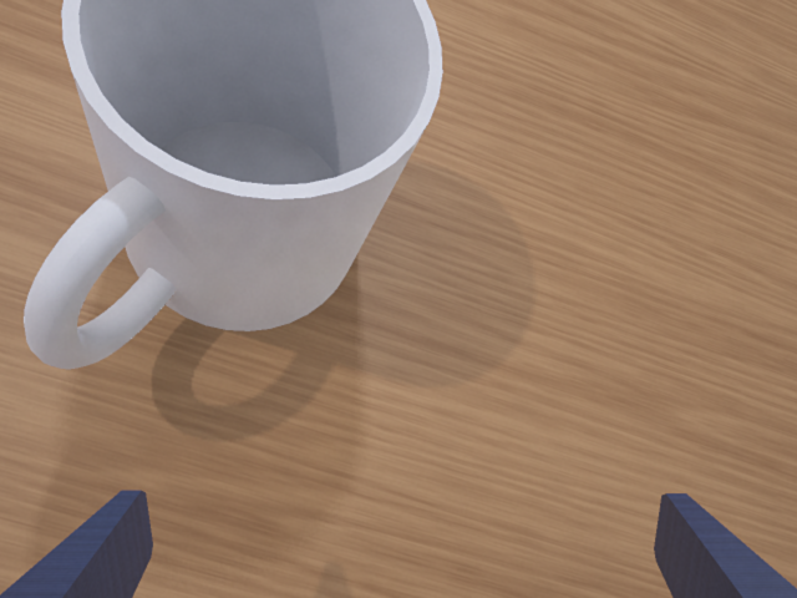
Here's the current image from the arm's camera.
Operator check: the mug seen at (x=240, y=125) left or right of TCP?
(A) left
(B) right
(A)

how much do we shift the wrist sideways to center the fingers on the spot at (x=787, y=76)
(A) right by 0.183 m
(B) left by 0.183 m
(A)

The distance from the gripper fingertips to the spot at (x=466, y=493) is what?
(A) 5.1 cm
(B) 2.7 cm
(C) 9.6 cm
(C)

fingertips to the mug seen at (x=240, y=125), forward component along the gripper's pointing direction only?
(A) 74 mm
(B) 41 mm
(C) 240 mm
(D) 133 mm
(D)

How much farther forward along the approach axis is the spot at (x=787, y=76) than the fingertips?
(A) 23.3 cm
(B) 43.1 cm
(A)

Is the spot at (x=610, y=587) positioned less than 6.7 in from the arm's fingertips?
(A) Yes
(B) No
(A)

